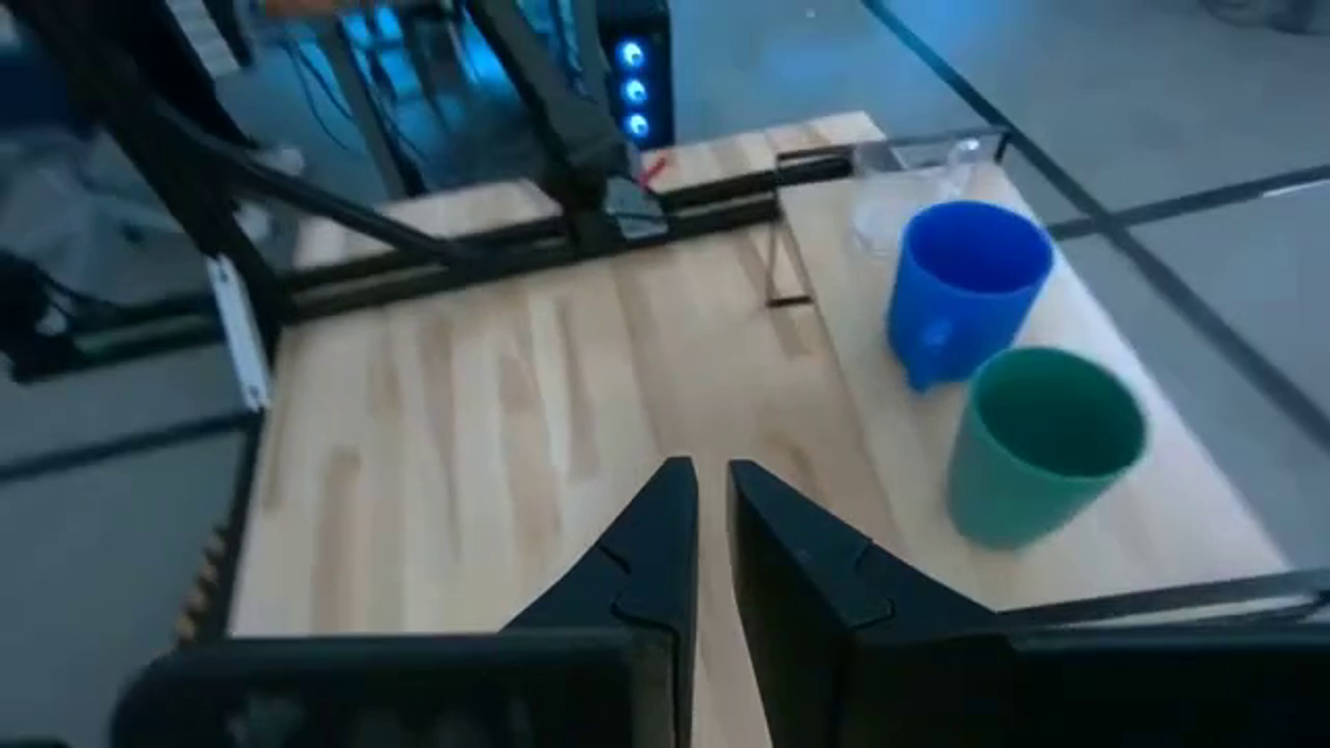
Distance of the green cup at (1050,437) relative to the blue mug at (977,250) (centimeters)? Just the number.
13.9
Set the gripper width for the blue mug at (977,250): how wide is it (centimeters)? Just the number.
7.5
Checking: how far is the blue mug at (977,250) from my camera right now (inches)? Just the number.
17.2
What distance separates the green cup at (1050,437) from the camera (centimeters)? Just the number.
35.8
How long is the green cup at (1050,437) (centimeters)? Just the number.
10.7
